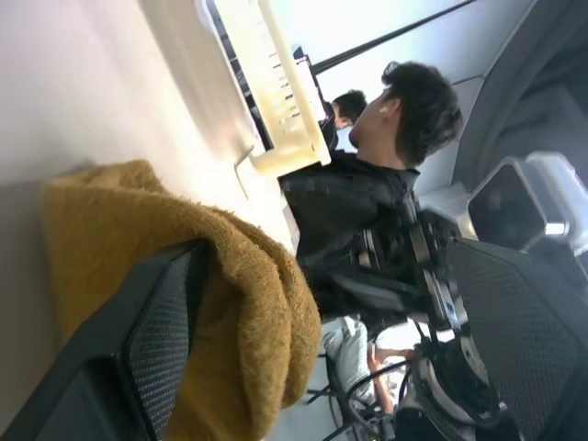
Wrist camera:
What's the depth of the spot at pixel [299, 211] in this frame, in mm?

212

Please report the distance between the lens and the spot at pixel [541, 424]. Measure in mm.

65

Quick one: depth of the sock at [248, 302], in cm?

8.9

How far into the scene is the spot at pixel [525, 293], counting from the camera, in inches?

2.7

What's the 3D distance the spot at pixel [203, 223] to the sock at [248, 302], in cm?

2.2

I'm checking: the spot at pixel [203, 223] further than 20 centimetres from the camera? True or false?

false

